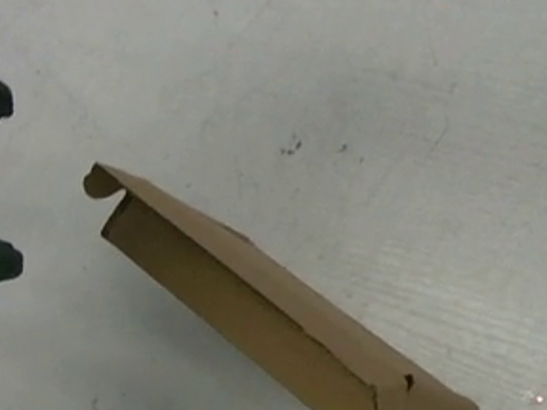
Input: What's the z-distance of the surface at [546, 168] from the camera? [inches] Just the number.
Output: 11.8
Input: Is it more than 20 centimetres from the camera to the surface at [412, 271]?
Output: Yes.
